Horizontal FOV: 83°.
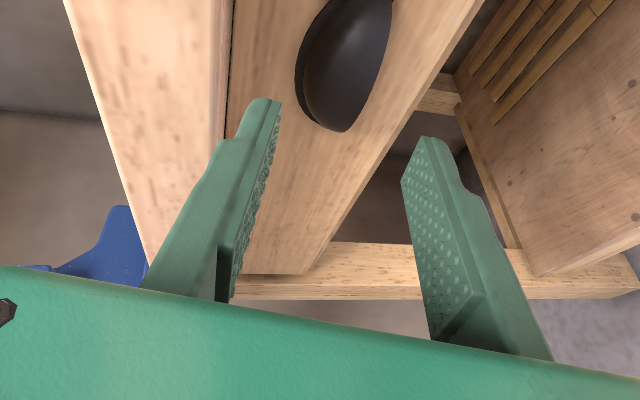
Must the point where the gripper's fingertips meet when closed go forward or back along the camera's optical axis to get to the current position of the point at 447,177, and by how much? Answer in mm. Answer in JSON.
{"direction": "back", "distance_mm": 32}

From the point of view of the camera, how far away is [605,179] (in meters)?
0.51

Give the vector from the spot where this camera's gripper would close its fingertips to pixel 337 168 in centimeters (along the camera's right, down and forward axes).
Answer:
(0.4, 0.1, 15.3)

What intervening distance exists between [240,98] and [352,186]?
0.438ft

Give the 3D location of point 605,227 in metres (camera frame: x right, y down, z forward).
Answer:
(0.399, 0.038, 0.505)

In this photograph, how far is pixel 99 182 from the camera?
880mm

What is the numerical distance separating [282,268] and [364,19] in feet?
1.16

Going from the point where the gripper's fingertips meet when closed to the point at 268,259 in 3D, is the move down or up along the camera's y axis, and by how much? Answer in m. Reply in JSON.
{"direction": "down", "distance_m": 0.100}

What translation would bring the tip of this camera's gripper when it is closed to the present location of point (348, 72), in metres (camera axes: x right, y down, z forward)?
(0.005, -0.039, 0.043)

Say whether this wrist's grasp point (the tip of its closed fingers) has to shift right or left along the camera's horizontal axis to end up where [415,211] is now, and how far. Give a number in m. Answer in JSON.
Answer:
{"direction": "right", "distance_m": 0.022}

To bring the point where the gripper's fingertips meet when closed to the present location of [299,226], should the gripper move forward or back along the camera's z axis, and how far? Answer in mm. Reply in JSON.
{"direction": "forward", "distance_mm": 233}

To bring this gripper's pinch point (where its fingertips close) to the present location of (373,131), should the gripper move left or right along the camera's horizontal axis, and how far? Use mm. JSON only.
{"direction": "right", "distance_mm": 29}

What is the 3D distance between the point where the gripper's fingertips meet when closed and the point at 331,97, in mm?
65

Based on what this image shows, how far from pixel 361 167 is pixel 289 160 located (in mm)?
60

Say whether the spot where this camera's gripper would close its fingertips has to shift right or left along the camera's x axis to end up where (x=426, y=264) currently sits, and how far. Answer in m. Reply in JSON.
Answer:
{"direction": "right", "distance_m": 0.020}

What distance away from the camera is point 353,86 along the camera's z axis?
191 millimetres

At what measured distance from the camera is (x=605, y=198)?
508 mm

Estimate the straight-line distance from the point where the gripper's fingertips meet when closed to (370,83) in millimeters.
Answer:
60

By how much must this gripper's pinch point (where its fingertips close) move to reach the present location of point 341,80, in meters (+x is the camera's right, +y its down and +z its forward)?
(0.001, -0.036, 0.047)

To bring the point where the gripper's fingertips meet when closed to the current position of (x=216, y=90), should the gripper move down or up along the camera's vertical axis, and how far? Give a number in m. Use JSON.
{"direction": "up", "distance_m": 0.019}
